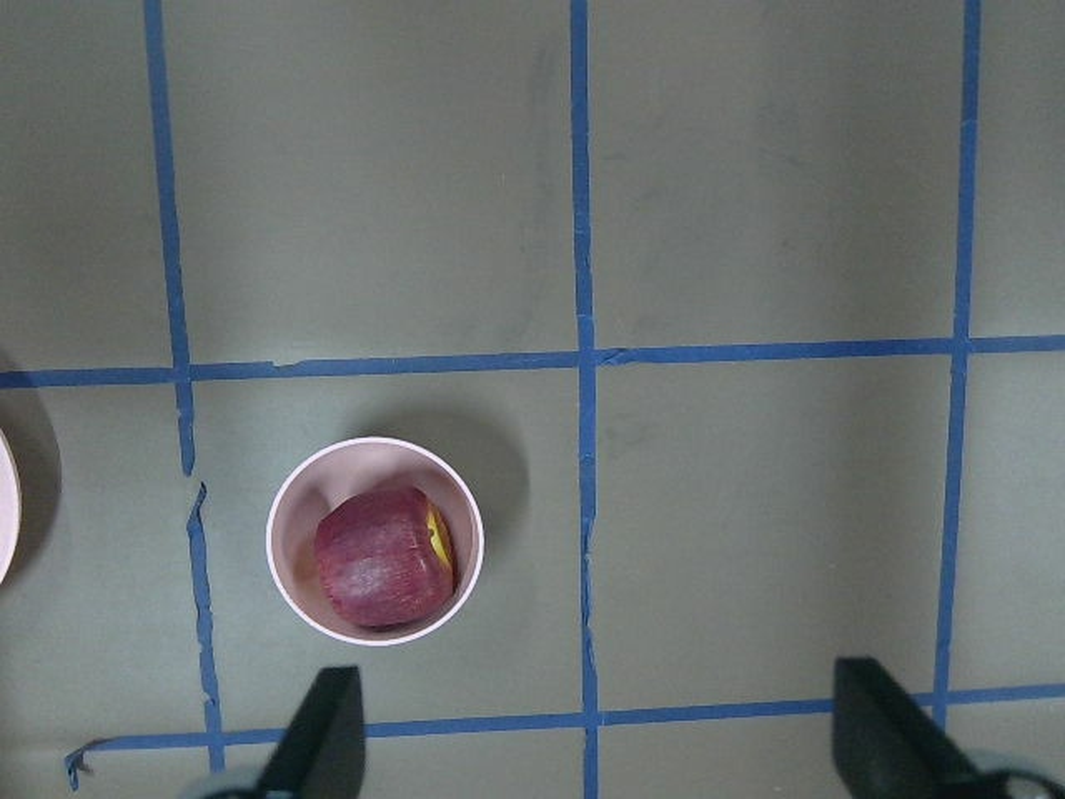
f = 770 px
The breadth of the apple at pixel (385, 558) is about 7.6 centimetres.
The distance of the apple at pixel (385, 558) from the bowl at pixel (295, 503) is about 6.2 centimetres.
